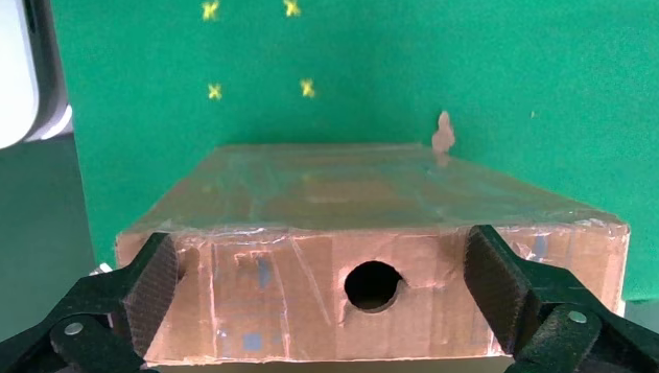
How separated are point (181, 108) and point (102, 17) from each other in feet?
0.301

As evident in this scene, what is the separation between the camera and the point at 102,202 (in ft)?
1.258

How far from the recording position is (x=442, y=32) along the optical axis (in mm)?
373

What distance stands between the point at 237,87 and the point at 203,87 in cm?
2.8

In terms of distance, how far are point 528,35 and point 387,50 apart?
0.363 ft

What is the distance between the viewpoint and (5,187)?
40.1cm

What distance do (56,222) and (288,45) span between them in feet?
0.889

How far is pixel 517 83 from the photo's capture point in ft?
1.261

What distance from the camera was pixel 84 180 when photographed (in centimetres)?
37.6

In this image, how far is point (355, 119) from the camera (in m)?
0.383

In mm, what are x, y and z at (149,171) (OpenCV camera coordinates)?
(-154, -13, 381)

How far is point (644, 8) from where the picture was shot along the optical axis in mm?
378

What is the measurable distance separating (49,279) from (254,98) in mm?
271

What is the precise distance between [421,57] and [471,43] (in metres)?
0.040

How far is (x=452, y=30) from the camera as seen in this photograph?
0.373 meters

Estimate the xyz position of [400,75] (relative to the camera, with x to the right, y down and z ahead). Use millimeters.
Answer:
(56, -88, 378)

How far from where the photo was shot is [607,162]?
15.80 inches

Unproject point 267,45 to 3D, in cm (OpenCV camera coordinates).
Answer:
(-5.0, -11.2, 36.7)
